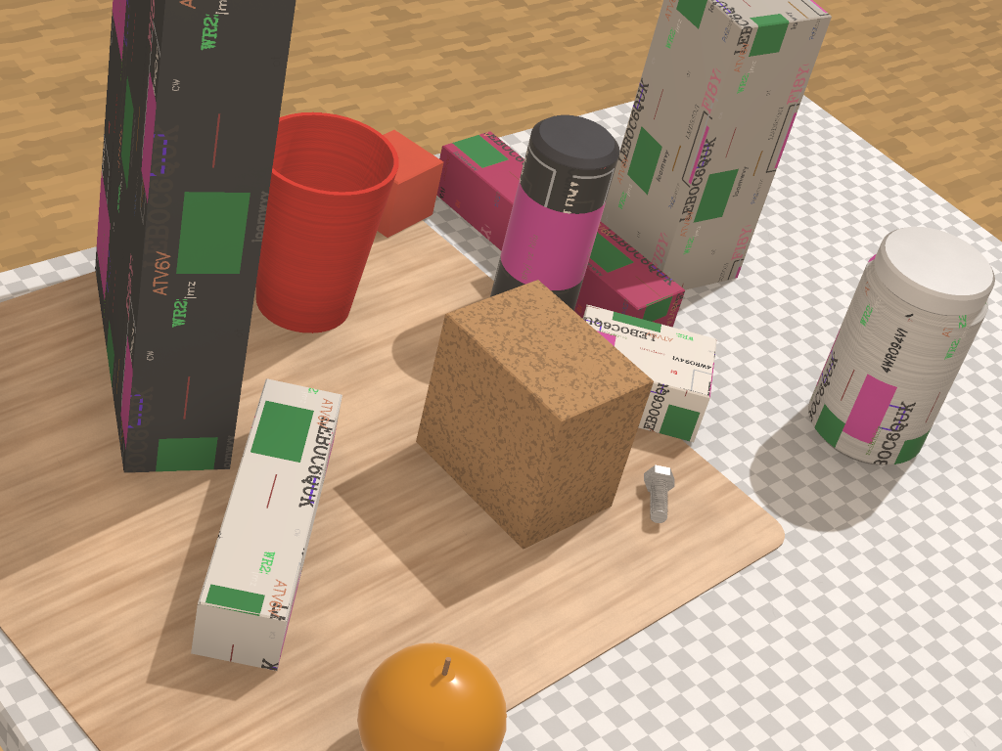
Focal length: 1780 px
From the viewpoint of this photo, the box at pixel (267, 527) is 88 cm away.
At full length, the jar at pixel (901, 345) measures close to 15 cm.
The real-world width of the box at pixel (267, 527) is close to 4 cm.
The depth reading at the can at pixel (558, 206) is 103 cm.
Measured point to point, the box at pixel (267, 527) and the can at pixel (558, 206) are 27 cm apart.
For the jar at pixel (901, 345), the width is 7 cm.
